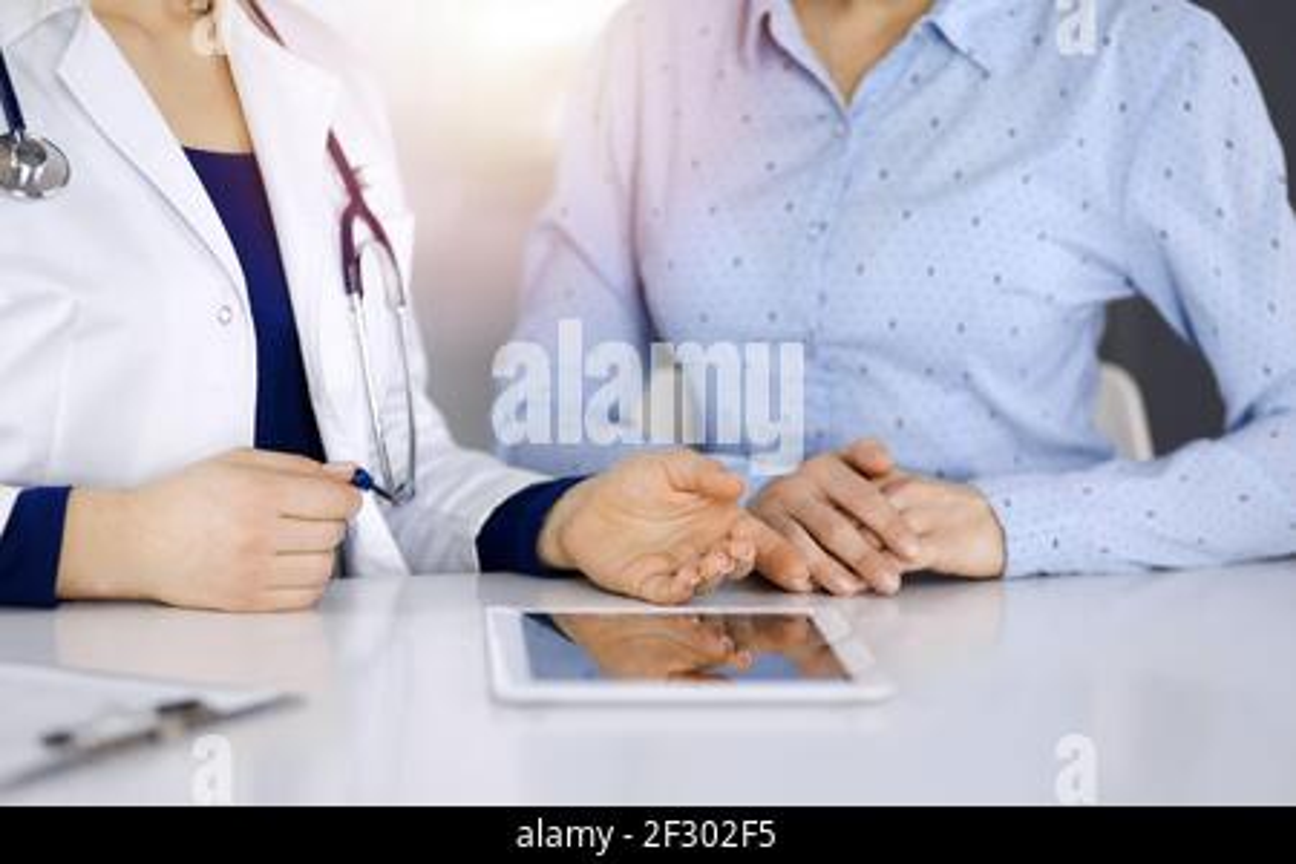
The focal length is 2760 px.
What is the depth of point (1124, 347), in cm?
321.0
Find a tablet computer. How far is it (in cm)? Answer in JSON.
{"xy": [681, 658], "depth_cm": 163.5}
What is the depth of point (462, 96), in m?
2.909
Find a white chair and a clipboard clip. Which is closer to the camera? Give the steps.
White chair: pixel (1110, 410), depth: about 255.0 cm
Clipboard clip: pixel (131, 730), depth: about 143.3 cm
Depths: 143.3 < 255.0
Closer: clipboard clip
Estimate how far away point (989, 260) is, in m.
2.168
